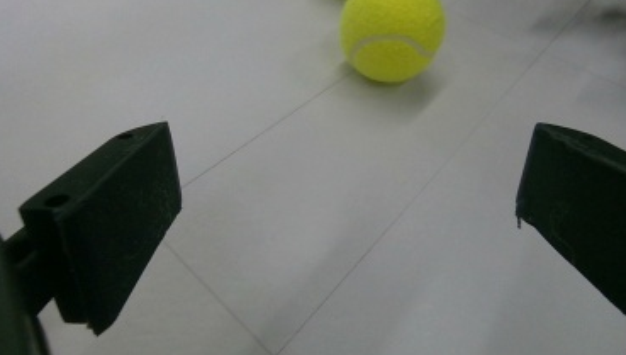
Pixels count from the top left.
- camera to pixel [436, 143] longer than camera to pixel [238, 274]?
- yes
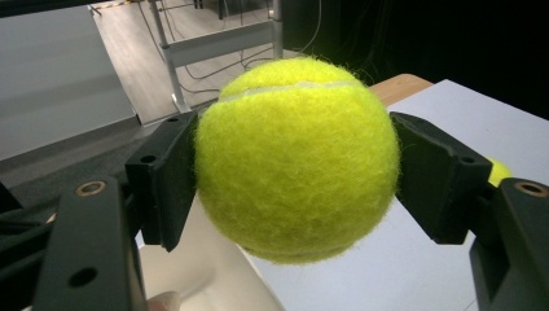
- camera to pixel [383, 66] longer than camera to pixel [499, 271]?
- yes
